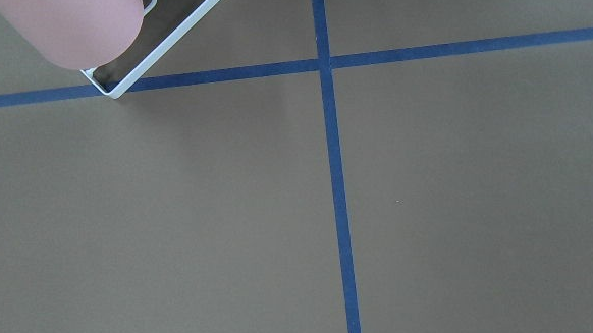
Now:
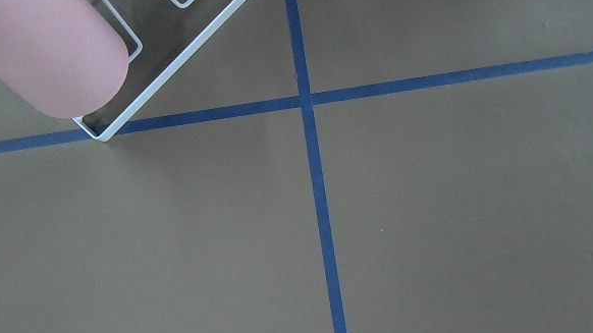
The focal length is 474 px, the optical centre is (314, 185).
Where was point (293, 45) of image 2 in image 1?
[314, 5]
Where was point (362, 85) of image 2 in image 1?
[384, 49]
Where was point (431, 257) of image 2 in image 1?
[447, 230]
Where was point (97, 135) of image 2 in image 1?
[107, 92]
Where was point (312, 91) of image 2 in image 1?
[331, 54]
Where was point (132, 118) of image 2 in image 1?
[144, 75]
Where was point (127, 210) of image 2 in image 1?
[137, 170]
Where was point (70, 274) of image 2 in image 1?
[77, 233]
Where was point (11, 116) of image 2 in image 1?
[19, 69]
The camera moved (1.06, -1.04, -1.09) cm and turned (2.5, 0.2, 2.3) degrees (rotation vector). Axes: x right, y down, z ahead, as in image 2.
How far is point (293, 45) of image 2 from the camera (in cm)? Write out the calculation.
Match in image 1: (314, 5)
Lens distortion: small
With the camera's turn undone = (314, 5) rotated by (-2.5, -0.2, -2.3) degrees = (306, 28)
Shift in y = 28 - 45 = -17 px
Pixels from centre = 28 - 185 = -157 px
Depth = (focal length × move down - pixels from centre × move ahead) / shift = (474 × (-1.04) - (-157) × (-1.09)) / (-17) = (-492.96 - 171.13) / (-17) = -664.09 / (-17) = 39.1 cm
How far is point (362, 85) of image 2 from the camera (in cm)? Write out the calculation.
Match in image 1: (384, 49)
Lens distortion: small
With the camera's turn undone = (384, 49) rotated by (-2.5, -0.2, -2.3) degrees = (376, 69)
Shift in y = 69 - 85 = -16 px
Pixels from centre = 69 - 185 = -116 px
Depth = (focal length × move down - pixels from centre × move ahead) / shift = (474 × (-1.04) - (-116) × (-1.09)) / (-16) = (-492.96 - 126.44) / (-16) = -619.4 / (-16) = 38.7 cm
